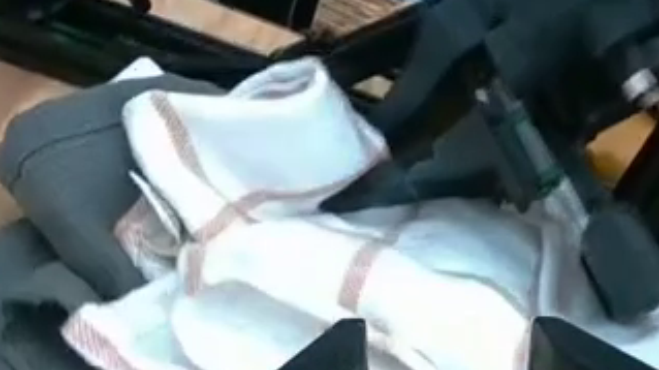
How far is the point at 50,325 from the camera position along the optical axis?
0.664 ft

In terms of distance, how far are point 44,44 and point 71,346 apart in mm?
200

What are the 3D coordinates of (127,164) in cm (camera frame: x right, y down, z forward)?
(-6.6, -0.6, 22.3)

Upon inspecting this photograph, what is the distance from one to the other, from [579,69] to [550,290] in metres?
0.071

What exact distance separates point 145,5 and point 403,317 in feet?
0.888

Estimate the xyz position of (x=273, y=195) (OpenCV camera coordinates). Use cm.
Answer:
(-1.8, 0.4, 22.1)

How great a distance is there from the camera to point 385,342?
0.631 ft

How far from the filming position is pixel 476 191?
243 millimetres

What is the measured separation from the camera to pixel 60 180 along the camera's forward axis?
8.33 inches

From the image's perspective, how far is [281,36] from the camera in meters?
0.464

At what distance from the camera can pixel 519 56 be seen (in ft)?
0.680

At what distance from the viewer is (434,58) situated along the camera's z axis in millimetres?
226

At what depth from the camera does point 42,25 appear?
347mm

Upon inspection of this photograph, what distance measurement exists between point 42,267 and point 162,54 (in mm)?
178

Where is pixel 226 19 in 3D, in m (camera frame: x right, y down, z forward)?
(-0.067, -0.108, 0.454)

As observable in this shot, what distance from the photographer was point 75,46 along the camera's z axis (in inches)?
13.40
